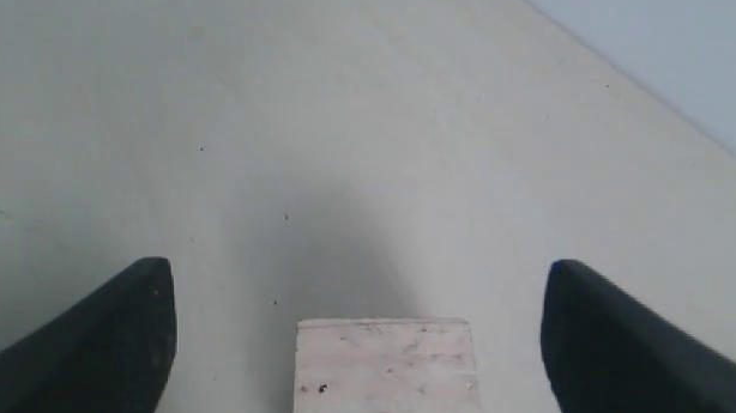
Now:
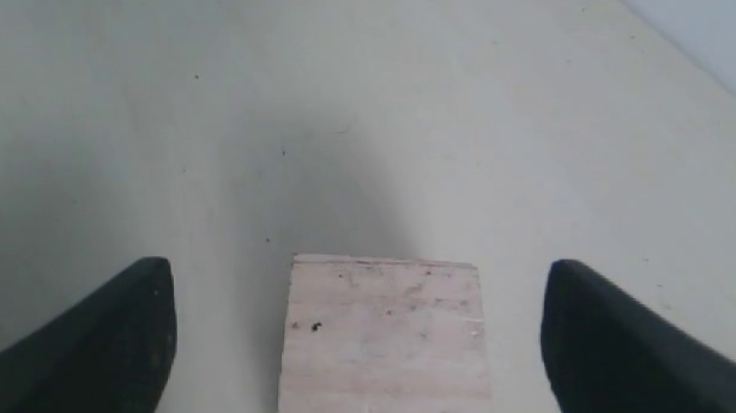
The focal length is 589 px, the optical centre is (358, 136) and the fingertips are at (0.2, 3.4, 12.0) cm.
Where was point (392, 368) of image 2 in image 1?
out of view
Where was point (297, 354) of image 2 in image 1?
out of view
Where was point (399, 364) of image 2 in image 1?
out of view
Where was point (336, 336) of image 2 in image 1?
[341, 397]
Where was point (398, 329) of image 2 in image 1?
[398, 386]
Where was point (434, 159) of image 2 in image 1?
[428, 217]
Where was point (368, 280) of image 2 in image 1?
[368, 341]
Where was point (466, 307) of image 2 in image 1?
[460, 360]
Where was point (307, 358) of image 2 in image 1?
out of view
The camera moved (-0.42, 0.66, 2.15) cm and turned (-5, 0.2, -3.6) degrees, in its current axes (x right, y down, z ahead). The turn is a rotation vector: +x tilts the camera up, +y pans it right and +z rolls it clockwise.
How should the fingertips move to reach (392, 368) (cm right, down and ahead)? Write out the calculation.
In image 1: out of view, so can't triangulate
Depth ≈ 17.2 cm
Right of the camera = (x - centre x) · depth / focal length = (392 - 358) · 17.2 / 589 = 1.0 cm
Down from the camera = (y - centre y) · depth / focal length = (368 - 136) · 17.2 / 589 = 6.8 cm
Offset = (right, down, depth) - fingertips = (1.0, 6.8, 17.2) - (0.2, 3.4, 12.0) = (0.8, 3.4, 5.2) cm
Would closing now pinch that exact spot? no
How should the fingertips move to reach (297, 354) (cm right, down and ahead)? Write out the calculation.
In image 1: out of view, so can't triangulate
Depth ≈ 17.3 cm
Right of the camera = (x - centre x) · depth / focal length = (297 - 358) · 17.3 / 589 = -1.8 cm
Down from the camera = (y - centre y) · depth / focal length = (354 - 136) · 17.3 / 589 = 6.4 cm
Offset = (right, down, depth) - fingertips = (-1.8, 6.4, 17.3) - (0.2, 3.4, 12.0) = (-2.0, 3.0, 5.3) cm
Would closing now pinch that exact spot? no
